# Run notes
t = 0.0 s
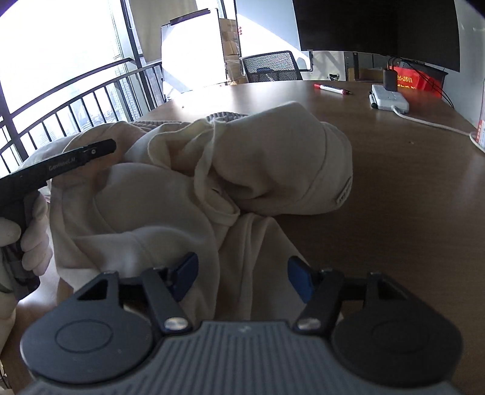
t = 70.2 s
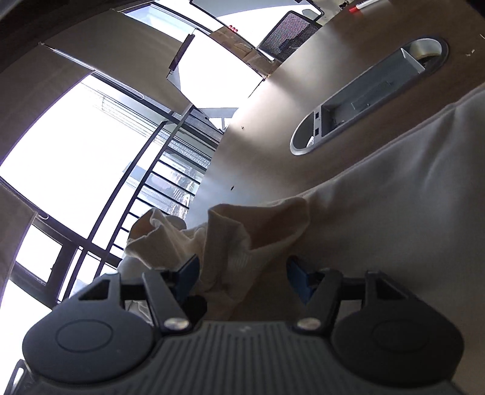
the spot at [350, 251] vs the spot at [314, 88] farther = spot at [314, 88]
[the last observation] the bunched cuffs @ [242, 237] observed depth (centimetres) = 14
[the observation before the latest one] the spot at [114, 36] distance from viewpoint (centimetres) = 158
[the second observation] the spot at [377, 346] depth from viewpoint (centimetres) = 4
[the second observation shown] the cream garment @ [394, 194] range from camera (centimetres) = 11
